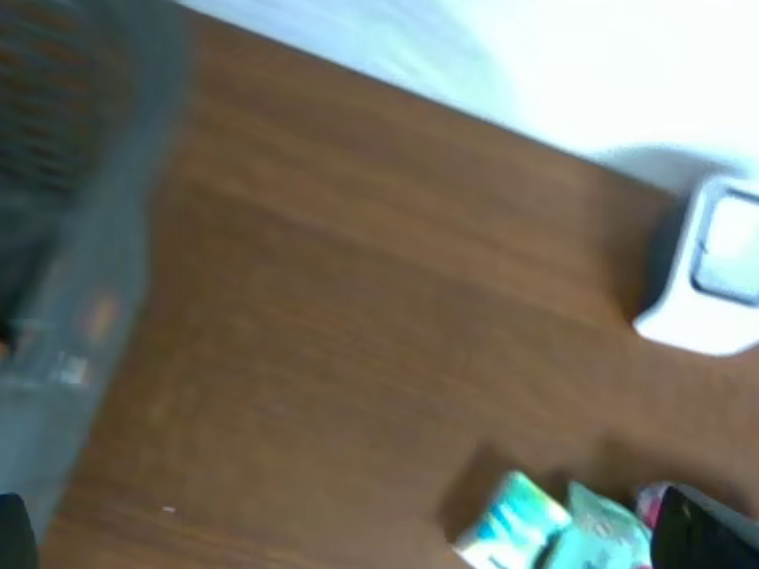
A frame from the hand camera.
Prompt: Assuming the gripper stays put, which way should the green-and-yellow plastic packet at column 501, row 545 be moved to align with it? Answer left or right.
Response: left

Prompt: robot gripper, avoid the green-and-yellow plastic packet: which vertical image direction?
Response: up

